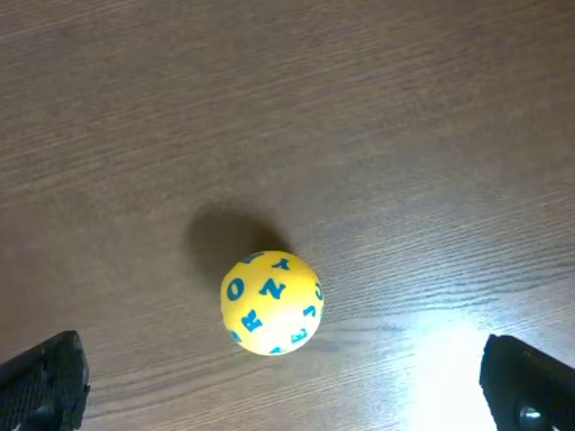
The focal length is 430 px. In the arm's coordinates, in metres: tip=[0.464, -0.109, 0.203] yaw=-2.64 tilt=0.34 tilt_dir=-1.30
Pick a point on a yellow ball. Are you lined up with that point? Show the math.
Yellow ball: at (271, 290)
Going straight down, the gripper lands at: (266, 219)
Gap right in the image ≈ 0.001 m
Gap up in the image ≈ -0.033 m
Image right, in the arm's axes = (cos(yaw), sin(yaw)) = (cos(-2.64), sin(-2.64)) = (-0.877, -0.481)
Image up, in the arm's axes = (-sin(yaw), cos(yaw)) = (0.481, -0.877)
Move = gap right * image right + gap up * image up = 0.001 * (-0.877, -0.481) + (-0.033) * (0.481, -0.877) = (-0.017, 0.028) m
Goal = tip + move = (0.464, -0.109) + (-0.017, 0.028) = (0.447, -0.081) m
Distance to move = sqrt((-0.017)^2 + 0.028^2) = 0.033 m
Lined up (within 0.02 m)? 0.033 >= 0.02, so no
